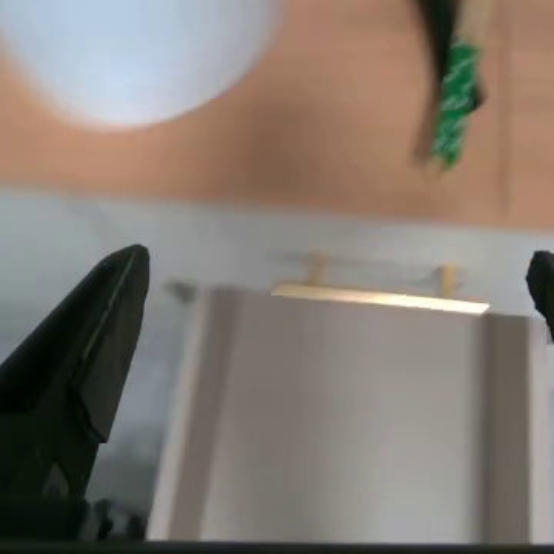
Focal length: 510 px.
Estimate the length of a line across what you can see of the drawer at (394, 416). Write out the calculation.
Physical size ~ 34.8 cm
Opposite edges: (173, 413), (547, 419)
Size in the image = sqrt((547 - 173)**2 + (419 - 413)**2) = 374 px
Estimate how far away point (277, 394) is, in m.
0.620
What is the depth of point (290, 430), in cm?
60.9
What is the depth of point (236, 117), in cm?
26.1
